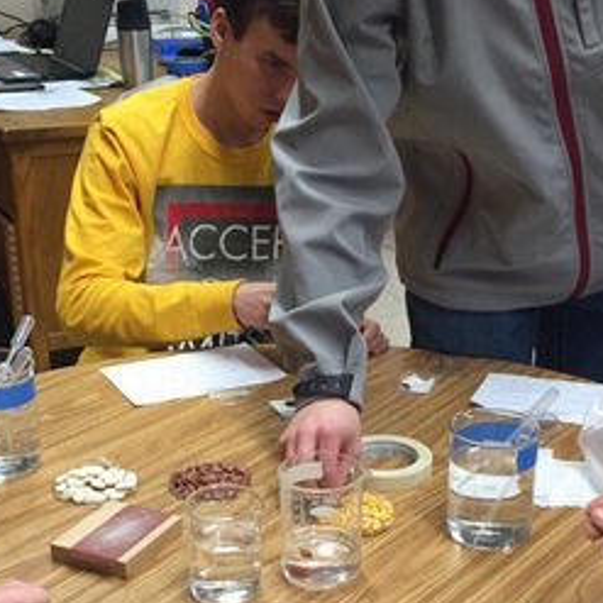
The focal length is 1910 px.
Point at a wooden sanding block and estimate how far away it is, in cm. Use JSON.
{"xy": [115, 538], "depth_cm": 167.1}
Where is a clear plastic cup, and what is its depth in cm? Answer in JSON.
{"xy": [491, 479], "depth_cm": 175.0}
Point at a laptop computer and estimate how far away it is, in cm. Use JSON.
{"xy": [67, 40], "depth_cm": 389.8}
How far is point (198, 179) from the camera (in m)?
2.389
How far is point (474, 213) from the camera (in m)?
2.080
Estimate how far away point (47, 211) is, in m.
3.395
